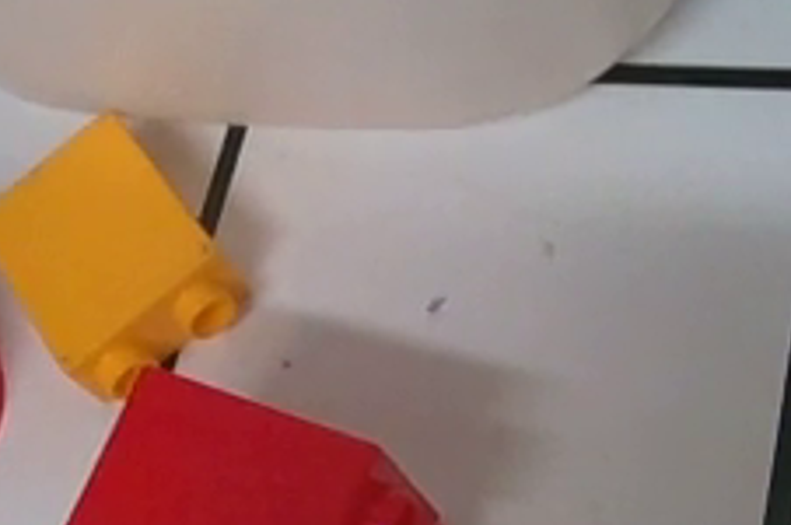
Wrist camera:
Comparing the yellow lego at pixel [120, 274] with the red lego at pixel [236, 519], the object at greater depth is the yellow lego.
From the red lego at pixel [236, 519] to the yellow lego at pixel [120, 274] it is 58 mm.
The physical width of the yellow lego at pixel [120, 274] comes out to 31 mm.
